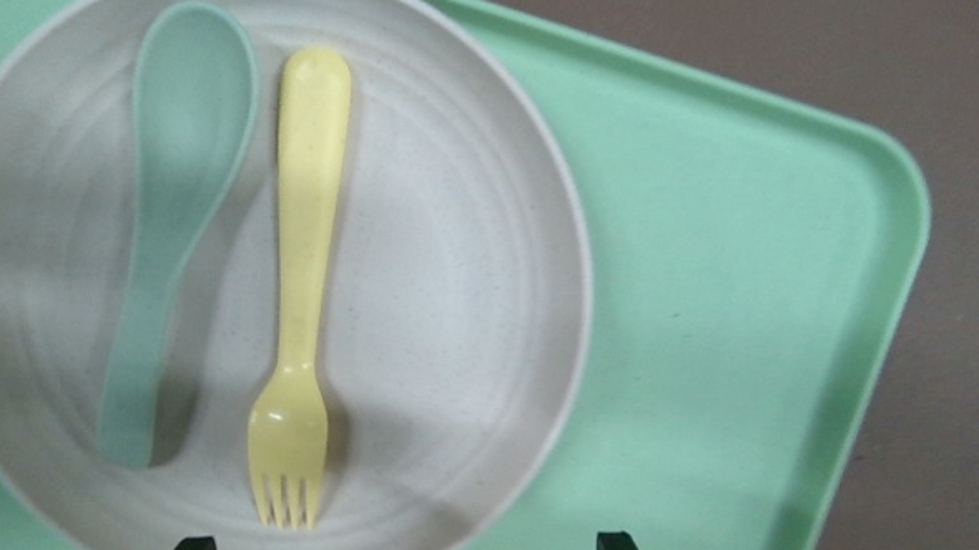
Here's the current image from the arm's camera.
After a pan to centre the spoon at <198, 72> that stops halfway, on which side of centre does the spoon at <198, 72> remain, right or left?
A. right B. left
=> B
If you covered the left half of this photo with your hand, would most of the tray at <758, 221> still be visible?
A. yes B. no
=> A
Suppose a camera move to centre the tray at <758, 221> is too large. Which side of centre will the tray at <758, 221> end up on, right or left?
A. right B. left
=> B
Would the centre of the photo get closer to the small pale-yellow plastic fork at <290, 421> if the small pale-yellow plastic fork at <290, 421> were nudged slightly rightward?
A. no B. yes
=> B
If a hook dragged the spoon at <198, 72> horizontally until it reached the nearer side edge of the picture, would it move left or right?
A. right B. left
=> B
